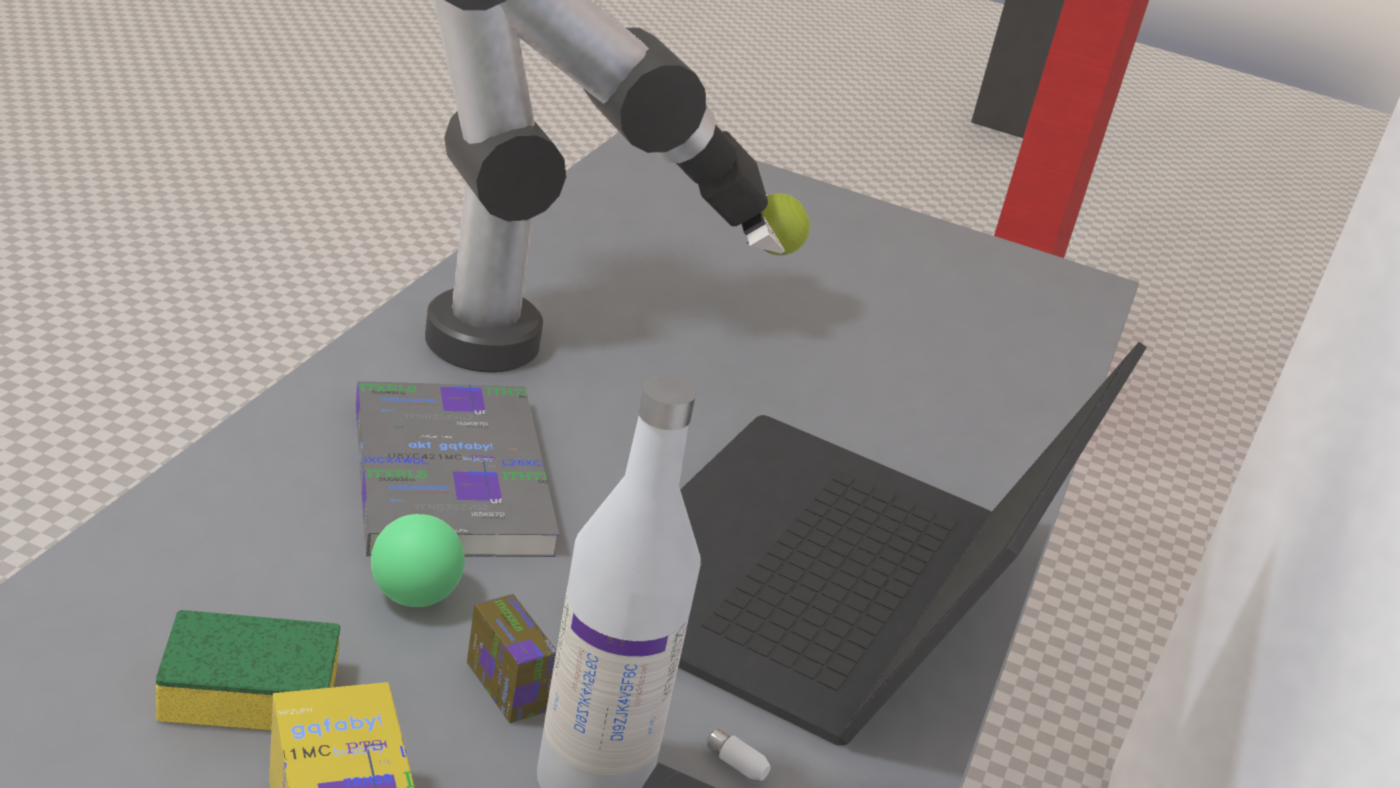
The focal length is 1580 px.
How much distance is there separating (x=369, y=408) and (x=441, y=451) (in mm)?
82

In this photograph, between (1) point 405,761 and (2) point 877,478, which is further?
(2) point 877,478

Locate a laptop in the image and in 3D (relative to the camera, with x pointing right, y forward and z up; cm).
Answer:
(846, 565), at (11.7, 126.1, -13.7)

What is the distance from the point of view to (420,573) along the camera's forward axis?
1109 mm

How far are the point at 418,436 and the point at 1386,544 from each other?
0.729m

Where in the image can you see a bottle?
(625, 611)

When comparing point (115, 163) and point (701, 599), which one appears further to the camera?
point (115, 163)

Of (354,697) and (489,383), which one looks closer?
(354,697)

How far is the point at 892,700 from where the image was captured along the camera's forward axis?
1153mm

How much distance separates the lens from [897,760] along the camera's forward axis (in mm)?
1100

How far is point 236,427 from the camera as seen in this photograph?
1.297 m

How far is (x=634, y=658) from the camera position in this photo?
937 millimetres

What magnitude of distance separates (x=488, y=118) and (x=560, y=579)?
1.297ft

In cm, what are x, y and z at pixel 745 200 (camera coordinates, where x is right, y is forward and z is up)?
(4.2, 146.6, 17.9)

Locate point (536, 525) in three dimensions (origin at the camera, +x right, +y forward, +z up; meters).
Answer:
(-0.126, 1.219, -0.101)

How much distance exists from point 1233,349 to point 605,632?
272.8cm

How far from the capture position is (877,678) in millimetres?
1152

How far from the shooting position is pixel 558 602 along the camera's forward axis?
46.48 inches

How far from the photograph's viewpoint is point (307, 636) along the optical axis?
3.439ft
